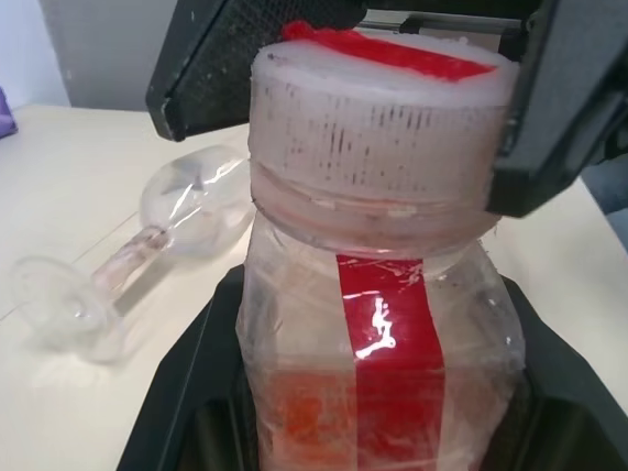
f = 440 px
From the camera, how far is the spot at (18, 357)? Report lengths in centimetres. 24.0 cm
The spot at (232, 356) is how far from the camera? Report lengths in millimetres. 63 mm
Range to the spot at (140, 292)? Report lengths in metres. 0.284 m
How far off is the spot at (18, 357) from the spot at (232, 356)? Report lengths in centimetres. 23.9 cm
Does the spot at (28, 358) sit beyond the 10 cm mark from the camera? yes
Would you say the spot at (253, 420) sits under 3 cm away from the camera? no
